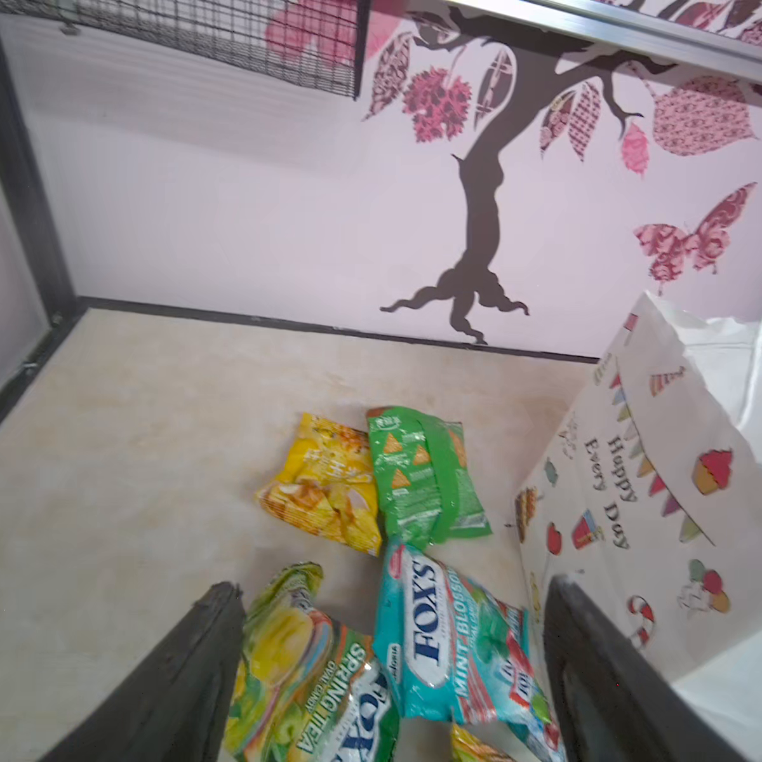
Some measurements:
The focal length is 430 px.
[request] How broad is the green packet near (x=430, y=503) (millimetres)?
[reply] Around 93 millimetres
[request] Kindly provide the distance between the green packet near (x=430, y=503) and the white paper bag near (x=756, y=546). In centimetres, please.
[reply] Around 25.0 centimetres
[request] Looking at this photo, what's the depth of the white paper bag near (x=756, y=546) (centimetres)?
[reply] Around 19.9 centimetres
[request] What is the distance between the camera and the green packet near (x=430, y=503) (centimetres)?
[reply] Around 40.7 centimetres
